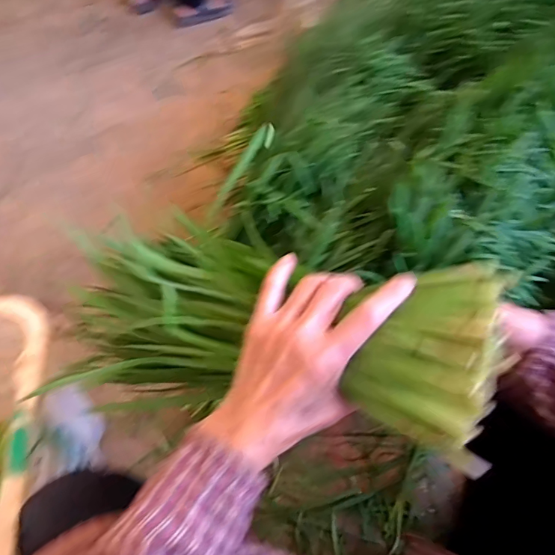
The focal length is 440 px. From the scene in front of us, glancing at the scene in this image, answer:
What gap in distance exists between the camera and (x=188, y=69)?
59.30 inches

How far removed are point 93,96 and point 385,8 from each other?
0.95m

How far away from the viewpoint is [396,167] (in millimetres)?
720

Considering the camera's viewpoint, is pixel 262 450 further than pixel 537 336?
No

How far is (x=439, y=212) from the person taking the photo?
0.62 meters

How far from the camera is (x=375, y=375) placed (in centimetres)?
28.6

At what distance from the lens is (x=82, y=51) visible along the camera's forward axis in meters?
1.58

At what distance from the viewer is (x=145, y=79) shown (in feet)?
4.83

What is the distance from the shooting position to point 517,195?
2.177 feet

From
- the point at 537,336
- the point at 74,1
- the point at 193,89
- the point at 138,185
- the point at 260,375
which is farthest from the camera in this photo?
the point at 74,1

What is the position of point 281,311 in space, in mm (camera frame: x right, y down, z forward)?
(3, 23, 303)

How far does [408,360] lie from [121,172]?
101.4cm

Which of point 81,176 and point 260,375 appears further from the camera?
point 81,176

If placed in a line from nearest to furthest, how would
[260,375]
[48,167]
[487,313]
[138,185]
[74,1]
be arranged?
[487,313], [260,375], [138,185], [48,167], [74,1]

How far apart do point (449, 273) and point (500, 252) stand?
1.319 feet

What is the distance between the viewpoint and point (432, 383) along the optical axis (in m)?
0.27

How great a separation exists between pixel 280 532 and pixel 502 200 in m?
0.64

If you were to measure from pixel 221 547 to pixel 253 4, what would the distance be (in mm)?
2042

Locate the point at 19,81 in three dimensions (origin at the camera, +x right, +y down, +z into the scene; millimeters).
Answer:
(-865, -655, 1480)

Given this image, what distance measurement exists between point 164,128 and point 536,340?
1237mm

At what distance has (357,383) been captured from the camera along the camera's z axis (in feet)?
0.96

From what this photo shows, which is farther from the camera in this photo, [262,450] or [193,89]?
[193,89]

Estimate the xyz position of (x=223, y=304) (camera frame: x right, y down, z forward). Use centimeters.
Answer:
(-4.4, 2.2, 35.8)
